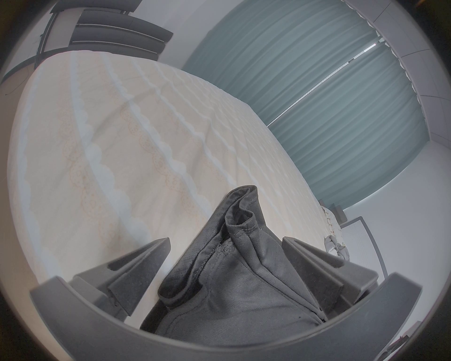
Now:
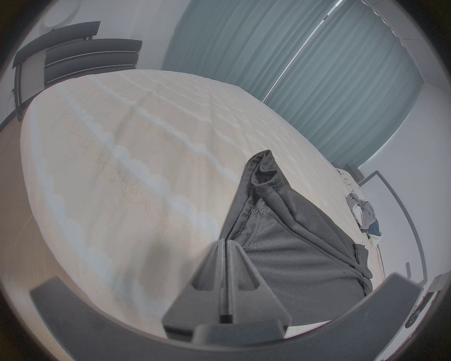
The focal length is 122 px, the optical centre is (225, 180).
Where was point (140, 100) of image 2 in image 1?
[139, 95]
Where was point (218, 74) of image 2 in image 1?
[233, 88]
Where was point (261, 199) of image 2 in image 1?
[229, 239]
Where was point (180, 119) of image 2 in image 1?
[171, 128]
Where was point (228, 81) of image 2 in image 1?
[241, 97]
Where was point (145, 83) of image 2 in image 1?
[154, 78]
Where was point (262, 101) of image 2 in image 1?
[267, 125]
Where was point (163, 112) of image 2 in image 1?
[156, 115]
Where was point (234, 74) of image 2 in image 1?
[249, 92]
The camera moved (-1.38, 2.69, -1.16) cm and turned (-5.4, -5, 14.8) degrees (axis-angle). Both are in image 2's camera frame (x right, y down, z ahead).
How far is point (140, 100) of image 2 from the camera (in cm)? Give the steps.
Same point in image 1: (139, 95)
Lens distortion: too large to triangulate
Estimated depth ≈ 16.9 cm
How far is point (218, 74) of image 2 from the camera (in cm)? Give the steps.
Same point in image 1: (233, 88)
Lens distortion: too large to triangulate
Estimated depth ≈ 125.0 cm
